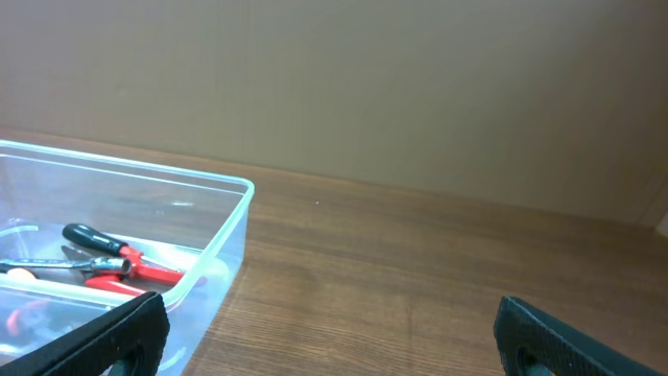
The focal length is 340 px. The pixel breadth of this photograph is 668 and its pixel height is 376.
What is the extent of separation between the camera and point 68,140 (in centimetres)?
64.6

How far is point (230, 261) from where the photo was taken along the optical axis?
0.329 meters

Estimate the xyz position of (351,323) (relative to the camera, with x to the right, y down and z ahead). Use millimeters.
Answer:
(20, 134, 333)

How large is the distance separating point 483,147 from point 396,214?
20.2 centimetres

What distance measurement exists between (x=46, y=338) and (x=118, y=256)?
0.434 ft

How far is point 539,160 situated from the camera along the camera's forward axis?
587mm

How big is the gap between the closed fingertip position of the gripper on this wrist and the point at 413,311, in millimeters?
293

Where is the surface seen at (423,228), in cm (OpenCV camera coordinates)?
(14.0, 6.3, 51.3)

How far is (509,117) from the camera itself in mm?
562

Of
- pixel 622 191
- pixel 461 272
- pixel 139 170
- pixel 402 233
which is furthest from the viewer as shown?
pixel 622 191

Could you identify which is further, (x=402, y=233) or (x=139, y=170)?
(x=402, y=233)

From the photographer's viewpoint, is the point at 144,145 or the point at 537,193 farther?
the point at 144,145

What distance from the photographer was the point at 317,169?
2.094ft

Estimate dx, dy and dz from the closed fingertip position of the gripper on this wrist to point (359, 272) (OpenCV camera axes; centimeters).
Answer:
(3.4, 6.7, 30.9)

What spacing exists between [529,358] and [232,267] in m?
0.308

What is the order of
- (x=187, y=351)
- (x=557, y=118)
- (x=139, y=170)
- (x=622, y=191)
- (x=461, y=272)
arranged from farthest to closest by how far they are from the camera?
1. (x=622, y=191)
2. (x=557, y=118)
3. (x=461, y=272)
4. (x=139, y=170)
5. (x=187, y=351)

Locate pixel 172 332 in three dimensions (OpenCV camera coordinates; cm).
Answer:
(-11.4, 10.5, 24.2)

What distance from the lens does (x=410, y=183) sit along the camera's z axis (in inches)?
24.88

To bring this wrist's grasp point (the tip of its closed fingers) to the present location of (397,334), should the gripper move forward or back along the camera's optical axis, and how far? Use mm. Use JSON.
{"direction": "forward", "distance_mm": 232}

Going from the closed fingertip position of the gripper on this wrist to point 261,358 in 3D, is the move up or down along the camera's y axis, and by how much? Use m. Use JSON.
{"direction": "down", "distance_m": 0.111}

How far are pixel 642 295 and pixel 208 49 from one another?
0.722m

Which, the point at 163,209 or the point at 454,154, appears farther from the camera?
the point at 454,154

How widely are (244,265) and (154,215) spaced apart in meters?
0.119

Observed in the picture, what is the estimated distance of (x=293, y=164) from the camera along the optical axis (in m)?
0.639

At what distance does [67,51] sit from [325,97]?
0.464 metres

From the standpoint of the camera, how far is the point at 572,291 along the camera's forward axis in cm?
41.9

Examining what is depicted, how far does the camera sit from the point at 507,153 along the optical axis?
588 mm
